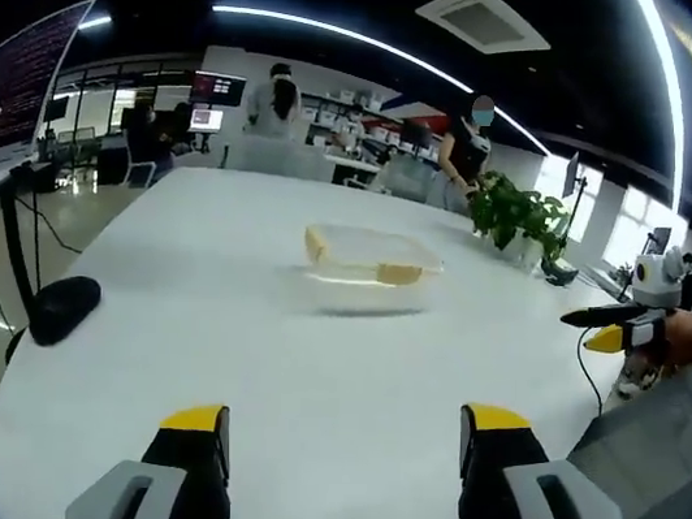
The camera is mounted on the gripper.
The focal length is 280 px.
Going straight from the surface at [509, 121] to the surface at [506, 457] covers 632 centimetres.
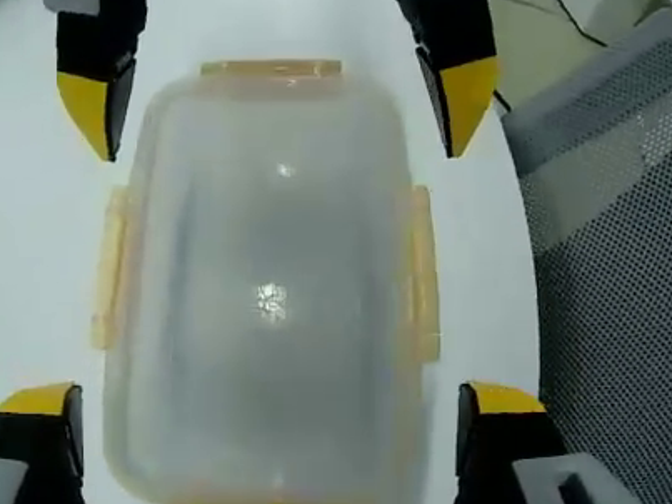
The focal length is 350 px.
Going straight from the surface at [537, 95] to the surface at [549, 347] covers 18 centimetres.
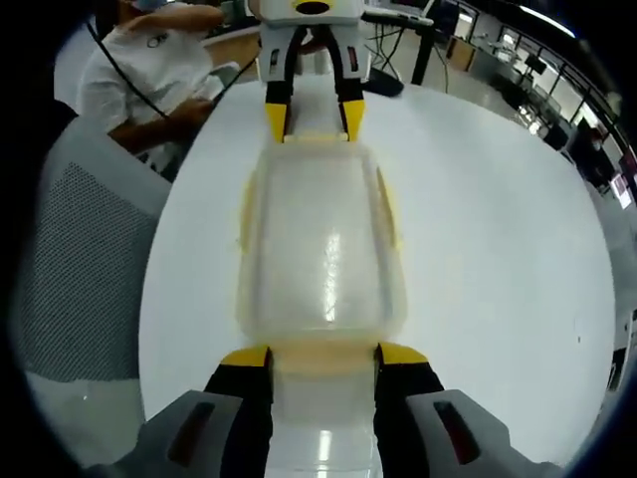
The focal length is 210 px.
Going straight from the surface at [282, 152] to the container @ [323, 249] covers 12 centimetres.
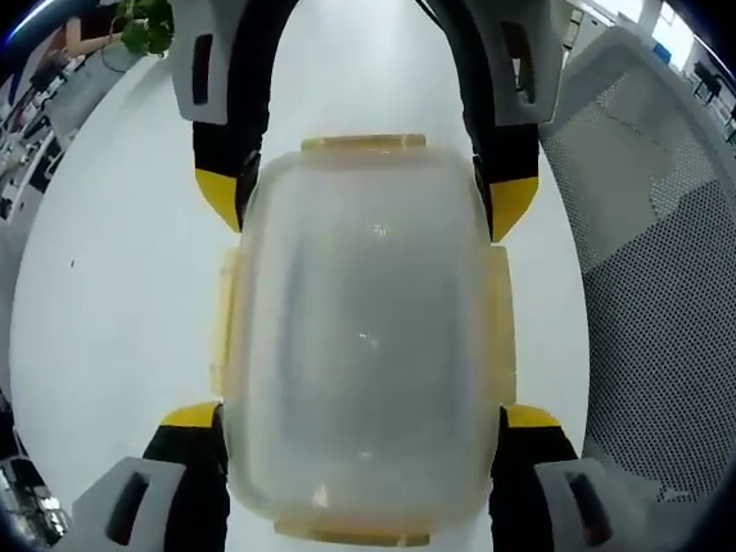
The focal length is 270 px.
Going straight from the surface at [181, 230] to the surface at [528, 280] covers 28 centimetres.
